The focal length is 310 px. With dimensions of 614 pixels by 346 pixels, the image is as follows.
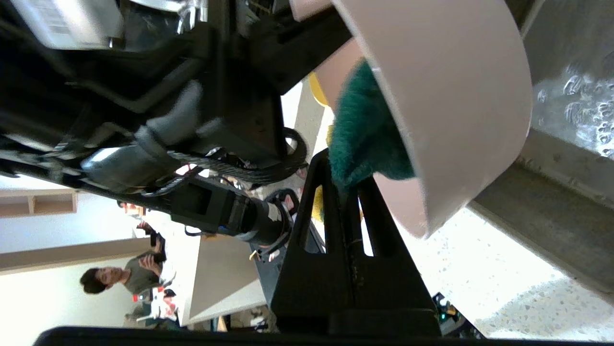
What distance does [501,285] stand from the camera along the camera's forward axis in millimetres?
274

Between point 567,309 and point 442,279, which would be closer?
point 567,309

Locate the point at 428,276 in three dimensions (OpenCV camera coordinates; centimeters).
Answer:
(13.5, 11.4, 34.3)

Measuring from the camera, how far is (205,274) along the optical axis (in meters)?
1.66

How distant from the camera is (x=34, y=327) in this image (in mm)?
2928

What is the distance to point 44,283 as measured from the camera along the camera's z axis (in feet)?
9.72

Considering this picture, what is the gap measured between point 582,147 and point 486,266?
0.756 ft

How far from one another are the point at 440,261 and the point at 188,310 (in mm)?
1508

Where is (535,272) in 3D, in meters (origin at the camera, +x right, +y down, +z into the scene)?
(0.187, 0.081, 0.251)

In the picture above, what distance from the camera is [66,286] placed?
10.019 ft

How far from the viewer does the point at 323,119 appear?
20.60 inches

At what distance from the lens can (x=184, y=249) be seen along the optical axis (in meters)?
1.48

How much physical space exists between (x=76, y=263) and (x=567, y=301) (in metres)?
3.90

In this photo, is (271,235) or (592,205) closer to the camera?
(592,205)

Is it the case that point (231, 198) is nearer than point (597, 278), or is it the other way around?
point (597, 278)

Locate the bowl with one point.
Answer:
(445, 96)

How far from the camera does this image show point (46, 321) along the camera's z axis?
297.8 centimetres

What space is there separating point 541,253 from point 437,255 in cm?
10.0
